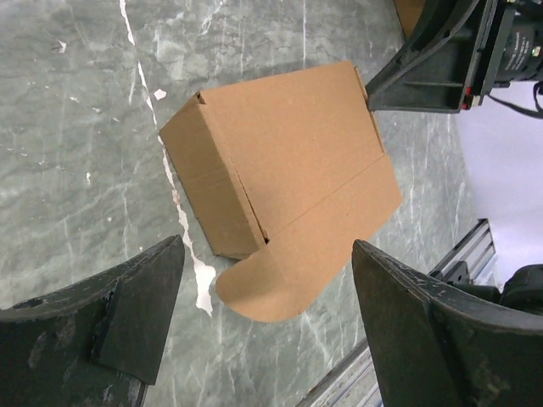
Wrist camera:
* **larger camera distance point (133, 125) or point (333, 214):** Point (333, 214)
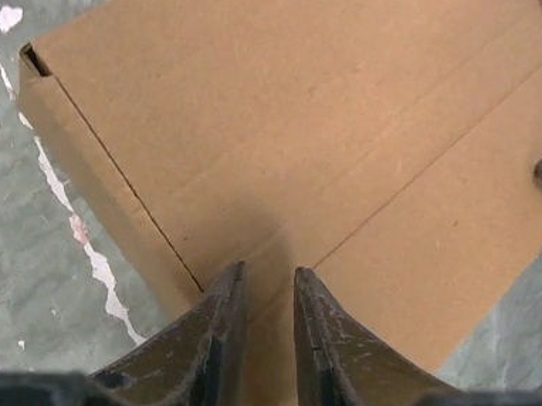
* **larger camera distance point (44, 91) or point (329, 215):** Point (329, 215)
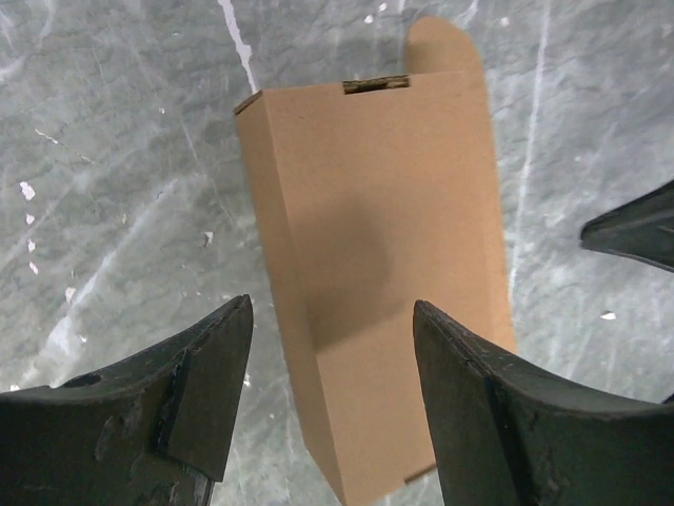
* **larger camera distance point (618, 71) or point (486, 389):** Point (618, 71)
